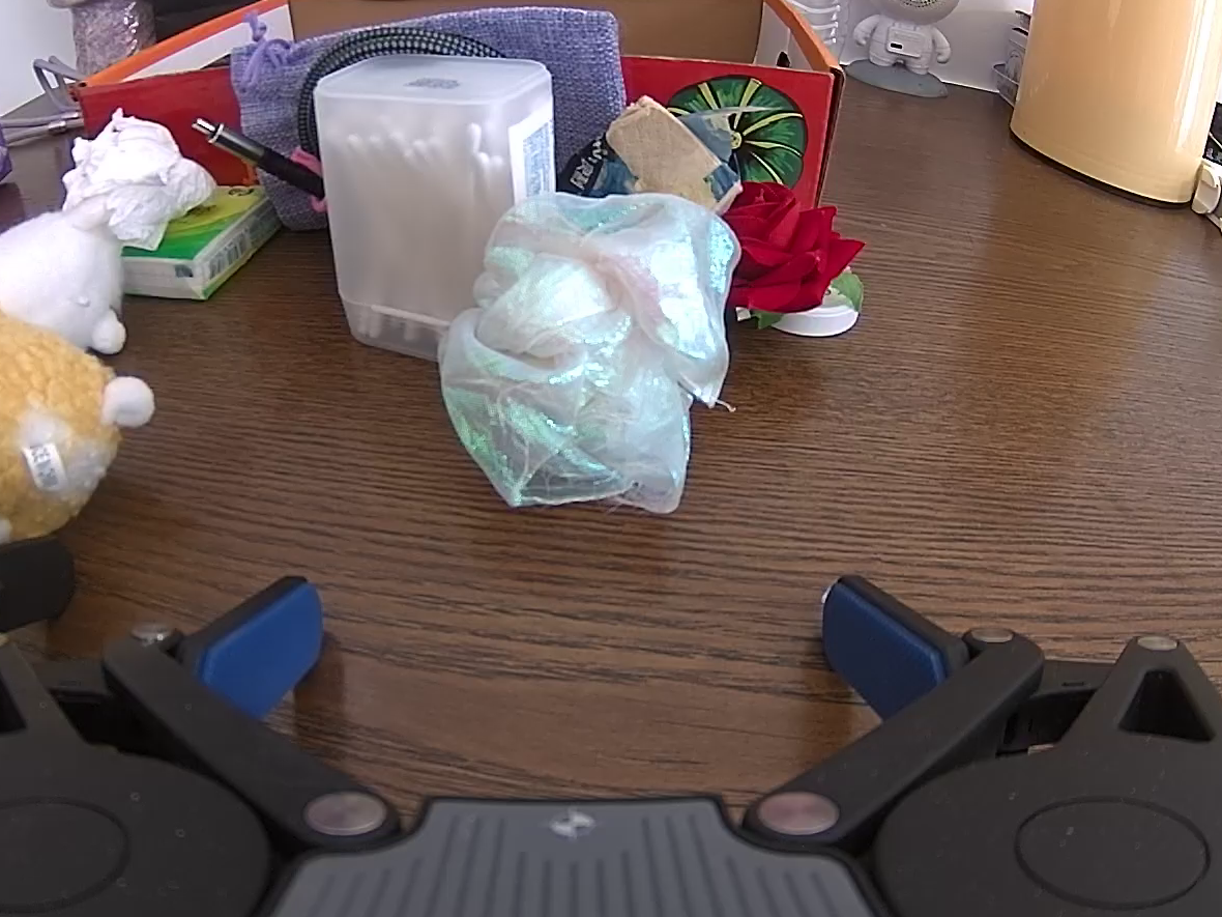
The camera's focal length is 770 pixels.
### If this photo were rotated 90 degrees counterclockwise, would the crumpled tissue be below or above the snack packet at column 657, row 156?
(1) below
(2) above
(1) below

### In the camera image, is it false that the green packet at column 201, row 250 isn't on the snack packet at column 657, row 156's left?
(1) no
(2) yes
(2) yes

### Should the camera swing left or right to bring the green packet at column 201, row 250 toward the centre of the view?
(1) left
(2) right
(1) left

